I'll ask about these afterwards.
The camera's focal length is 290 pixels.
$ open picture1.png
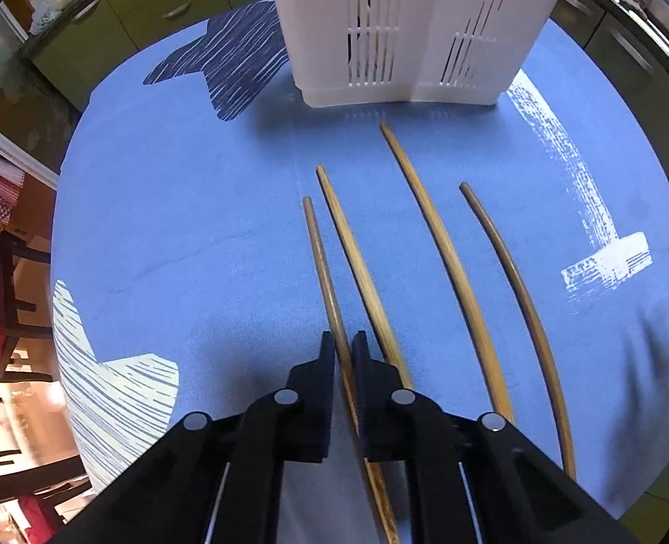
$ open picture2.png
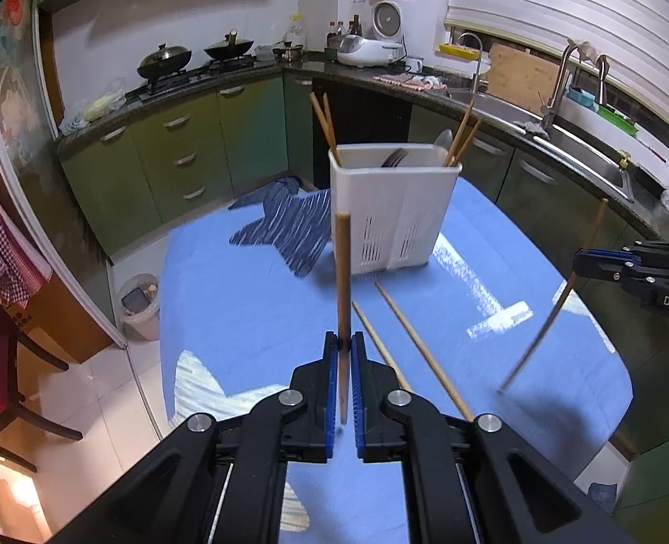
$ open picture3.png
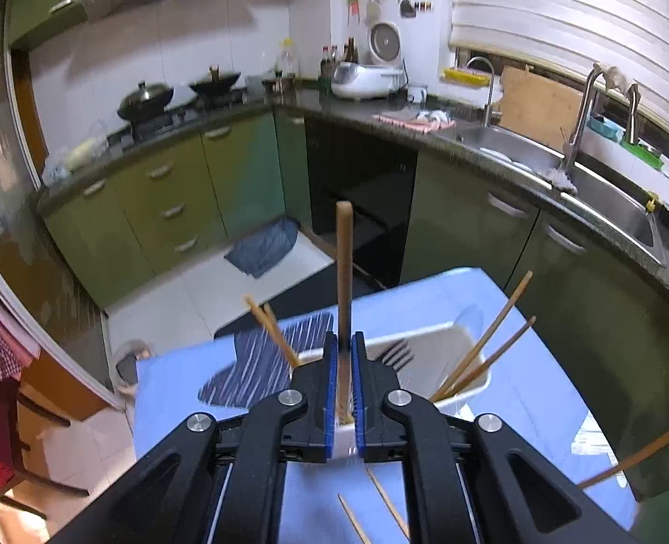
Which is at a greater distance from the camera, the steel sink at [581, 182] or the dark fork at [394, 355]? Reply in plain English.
Comparing the steel sink at [581, 182] with the dark fork at [394, 355], the object at greater depth is the steel sink.
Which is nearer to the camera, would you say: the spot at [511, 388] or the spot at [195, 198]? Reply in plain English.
Between the spot at [511, 388] and the spot at [195, 198], the one that comes first in depth is the spot at [511, 388].
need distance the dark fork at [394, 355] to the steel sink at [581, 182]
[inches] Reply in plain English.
The straight-line distance between the dark fork at [394, 355] and the steel sink at [581, 182] is 35.4 inches.
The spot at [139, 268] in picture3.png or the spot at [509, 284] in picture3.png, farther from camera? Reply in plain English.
For the spot at [139, 268] in picture3.png versus the spot at [509, 284] in picture3.png, the deeper object is the spot at [139, 268] in picture3.png.
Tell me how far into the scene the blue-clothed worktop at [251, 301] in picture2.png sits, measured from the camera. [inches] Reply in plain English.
Along the camera's viewing axis, the blue-clothed worktop at [251, 301] in picture2.png is 14.3 inches out.
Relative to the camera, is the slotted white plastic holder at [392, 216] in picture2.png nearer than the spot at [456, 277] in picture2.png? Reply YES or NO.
YES
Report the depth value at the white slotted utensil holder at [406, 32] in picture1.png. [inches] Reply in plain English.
Along the camera's viewing axis, the white slotted utensil holder at [406, 32] in picture1.png is 4.0 inches out.
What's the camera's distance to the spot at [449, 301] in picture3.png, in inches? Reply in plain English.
The spot at [449, 301] in picture3.png has a depth from the camera of 17.3 inches.
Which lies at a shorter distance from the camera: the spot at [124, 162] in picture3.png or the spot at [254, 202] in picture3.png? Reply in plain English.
The nearer to the camera, of the spot at [124, 162] in picture3.png and the spot at [254, 202] in picture3.png, is the spot at [124, 162] in picture3.png.
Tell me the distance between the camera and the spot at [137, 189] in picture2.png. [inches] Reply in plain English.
As far as I can tell, the spot at [137, 189] in picture2.png is 48.5 inches from the camera.
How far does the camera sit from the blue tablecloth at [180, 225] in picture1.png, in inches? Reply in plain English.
The range from the camera to the blue tablecloth at [180, 225] in picture1.png is 5.9 inches.
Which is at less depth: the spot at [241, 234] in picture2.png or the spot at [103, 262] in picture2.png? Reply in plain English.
Comparing the spot at [241, 234] in picture2.png with the spot at [103, 262] in picture2.png, the nearer to the camera is the spot at [241, 234] in picture2.png.
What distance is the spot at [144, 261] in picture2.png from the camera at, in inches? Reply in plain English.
From where the picture was taken, the spot at [144, 261] in picture2.png is about 55.3 inches away.
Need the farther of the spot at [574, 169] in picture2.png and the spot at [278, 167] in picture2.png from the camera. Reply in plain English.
Of the spot at [574, 169] in picture2.png and the spot at [278, 167] in picture2.png, the one with the larger depth is the spot at [278, 167] in picture2.png.
